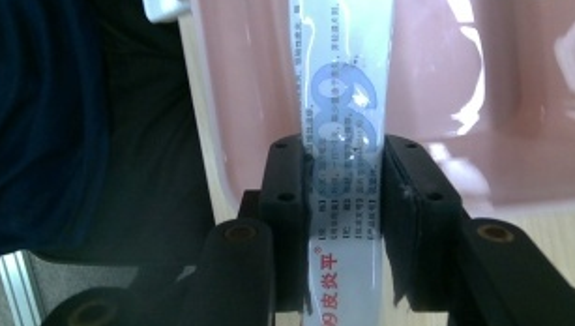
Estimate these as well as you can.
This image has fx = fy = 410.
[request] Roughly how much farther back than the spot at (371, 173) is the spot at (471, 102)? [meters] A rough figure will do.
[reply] Approximately 0.15m
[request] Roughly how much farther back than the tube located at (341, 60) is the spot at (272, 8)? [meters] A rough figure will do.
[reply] Approximately 0.16m
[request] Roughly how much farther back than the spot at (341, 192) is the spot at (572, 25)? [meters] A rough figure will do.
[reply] Approximately 0.13m
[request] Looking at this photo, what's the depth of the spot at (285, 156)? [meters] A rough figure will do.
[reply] Approximately 0.09m
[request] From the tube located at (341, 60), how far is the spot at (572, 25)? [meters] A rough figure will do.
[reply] Approximately 0.22m
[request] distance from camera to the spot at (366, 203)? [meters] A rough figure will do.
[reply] Approximately 0.10m
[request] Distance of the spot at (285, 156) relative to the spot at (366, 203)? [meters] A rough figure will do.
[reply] Approximately 0.02m
